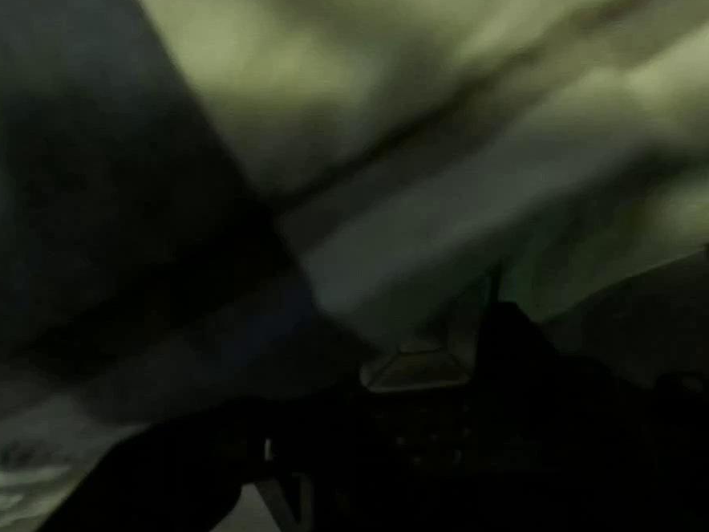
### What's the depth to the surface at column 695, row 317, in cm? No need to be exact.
24 cm

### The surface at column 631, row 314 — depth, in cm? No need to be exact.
25 cm

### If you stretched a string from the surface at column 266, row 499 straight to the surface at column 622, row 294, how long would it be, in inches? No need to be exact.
7 in

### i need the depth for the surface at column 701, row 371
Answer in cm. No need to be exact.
25 cm

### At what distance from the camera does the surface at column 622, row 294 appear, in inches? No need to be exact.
10 in

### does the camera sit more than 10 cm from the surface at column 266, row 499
Yes

